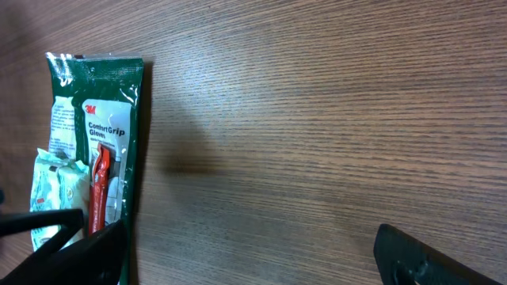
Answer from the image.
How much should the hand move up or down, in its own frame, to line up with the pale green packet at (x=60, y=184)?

down: 63 mm

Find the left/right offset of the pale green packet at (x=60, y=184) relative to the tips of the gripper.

left: 177 mm

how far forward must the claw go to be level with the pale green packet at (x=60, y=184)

125 mm

